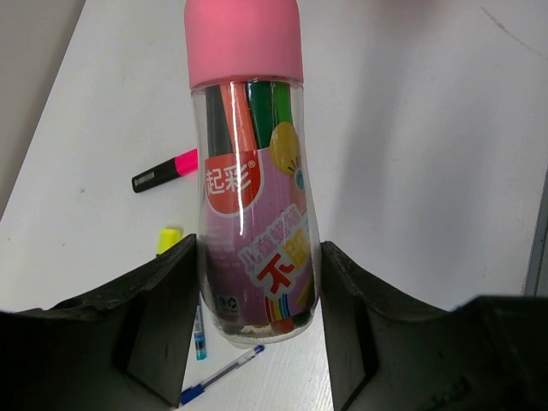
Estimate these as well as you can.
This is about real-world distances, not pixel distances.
The spot at pixel (x=215, y=108) is how far from the spot at pixel (x=80, y=224)?
The distance from the spot at pixel (x=80, y=224) to the spot at pixel (x=215, y=108) is 18in.
farther from camera: the spot at pixel (x=206, y=128) than the spot at pixel (x=80, y=224)? True or false?
False
Compute the depth of the spot at pixel (x=215, y=108) in camera coordinates.
Judging by eye, the spot at pixel (x=215, y=108) is 4in from the camera.
